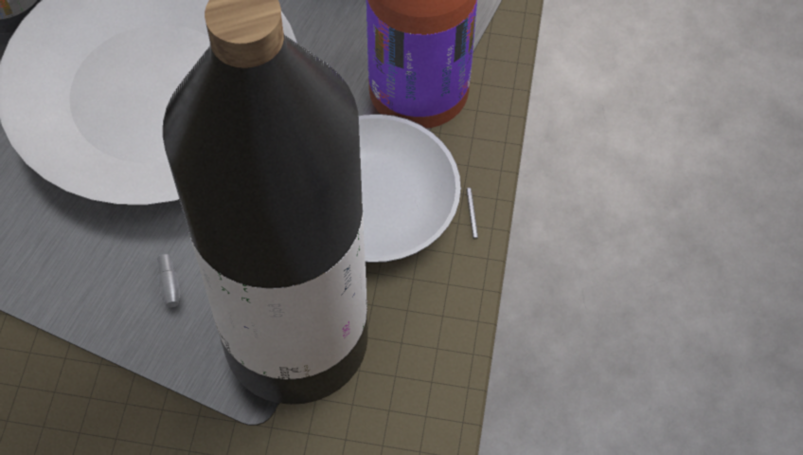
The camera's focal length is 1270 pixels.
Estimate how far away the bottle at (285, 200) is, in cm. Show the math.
Physical span ≈ 8.5 cm
Edge pixels: (181, 205), (362, 197)
Apparent span = √((362 − 181)² + (205 − 197)²) = 181 px
Depth = focal length × physical span / apparent span = 1270 × 8.5 / 181 = 59.6 cm
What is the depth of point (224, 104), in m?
0.520
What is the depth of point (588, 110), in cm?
168.1
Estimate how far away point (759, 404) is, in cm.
148.2
